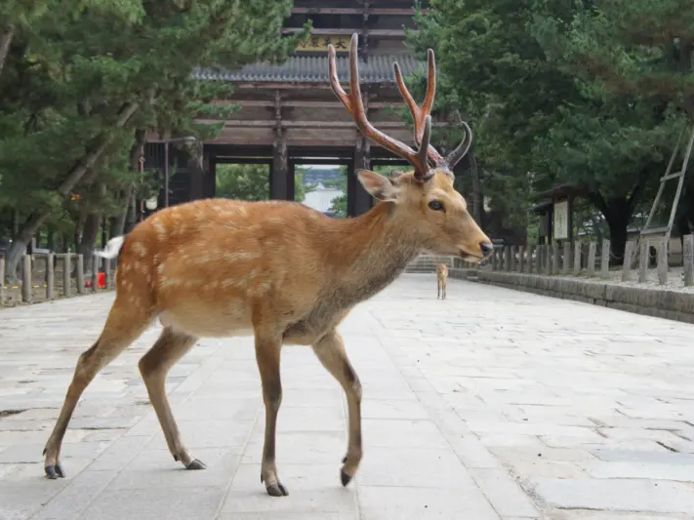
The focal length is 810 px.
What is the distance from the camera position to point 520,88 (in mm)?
22139

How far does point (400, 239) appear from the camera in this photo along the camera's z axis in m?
3.80

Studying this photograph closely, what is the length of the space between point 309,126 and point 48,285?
62.2ft

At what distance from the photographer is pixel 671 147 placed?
61.1 ft

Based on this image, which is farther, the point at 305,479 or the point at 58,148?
the point at 58,148

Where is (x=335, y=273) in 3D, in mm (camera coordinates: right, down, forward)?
(-55, 64, 3791)

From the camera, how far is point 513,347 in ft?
31.0

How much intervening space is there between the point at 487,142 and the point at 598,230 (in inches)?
659

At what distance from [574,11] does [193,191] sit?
62.8 ft

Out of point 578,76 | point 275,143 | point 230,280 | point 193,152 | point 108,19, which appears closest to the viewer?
point 230,280

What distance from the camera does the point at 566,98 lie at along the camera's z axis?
21940 millimetres

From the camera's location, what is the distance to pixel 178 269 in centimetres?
393

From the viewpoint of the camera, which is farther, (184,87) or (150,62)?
(184,87)

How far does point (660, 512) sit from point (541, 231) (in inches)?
1048

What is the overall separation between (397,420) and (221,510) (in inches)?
75.8

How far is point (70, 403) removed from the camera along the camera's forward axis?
399cm

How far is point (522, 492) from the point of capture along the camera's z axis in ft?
12.1

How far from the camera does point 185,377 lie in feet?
22.9

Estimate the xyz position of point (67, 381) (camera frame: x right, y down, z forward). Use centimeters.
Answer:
(-235, 103, 684)

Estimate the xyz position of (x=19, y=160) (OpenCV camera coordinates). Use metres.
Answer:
(-6.62, -2.01, 16.40)

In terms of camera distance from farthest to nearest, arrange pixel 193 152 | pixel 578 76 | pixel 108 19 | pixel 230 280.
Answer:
pixel 193 152
pixel 578 76
pixel 108 19
pixel 230 280

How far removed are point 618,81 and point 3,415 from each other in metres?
13.6

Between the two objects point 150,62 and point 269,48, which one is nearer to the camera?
point 150,62
